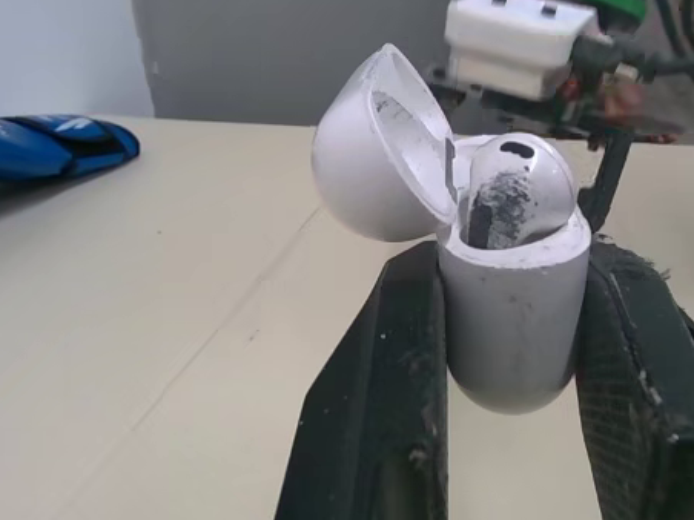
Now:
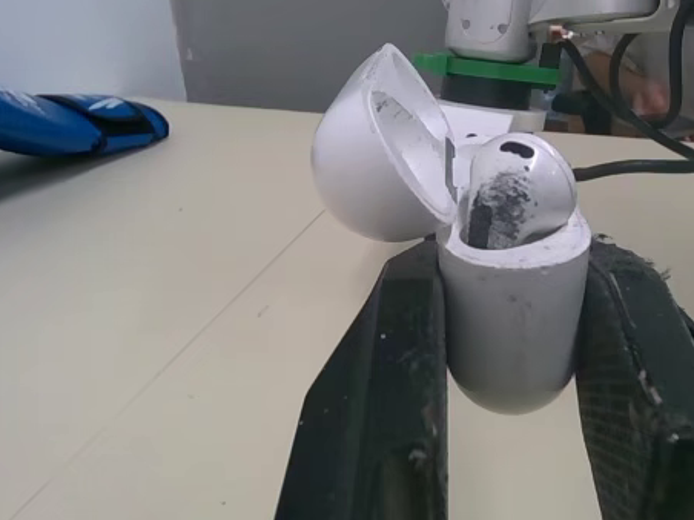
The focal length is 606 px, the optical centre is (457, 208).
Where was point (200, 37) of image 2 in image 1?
[166, 51]
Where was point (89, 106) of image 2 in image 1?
[56, 127]
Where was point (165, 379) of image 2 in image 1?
[157, 412]
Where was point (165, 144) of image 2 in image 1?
[137, 164]
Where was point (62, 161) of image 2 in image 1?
[29, 185]
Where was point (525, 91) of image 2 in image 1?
moved
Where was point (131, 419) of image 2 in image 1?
[125, 456]
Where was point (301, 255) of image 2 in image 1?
[288, 274]
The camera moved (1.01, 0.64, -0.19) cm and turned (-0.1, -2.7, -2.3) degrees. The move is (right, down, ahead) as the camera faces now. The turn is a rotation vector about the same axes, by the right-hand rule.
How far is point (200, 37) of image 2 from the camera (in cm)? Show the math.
Match in image 1: (166, 51)
Lens distortion: small
Without the rotation = (166, 51) rotated by (0.1, 2.7, 2.3) degrees = (207, 42)
Parallax in x = 207 - 200 = 7 px, too small to triangulate
Estimated depth ≈ 83.6 cm
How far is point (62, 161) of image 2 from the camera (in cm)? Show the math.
Match in image 1: (29, 185)
Lens distortion: too large to triangulate
Estimated depth ≈ 54.3 cm
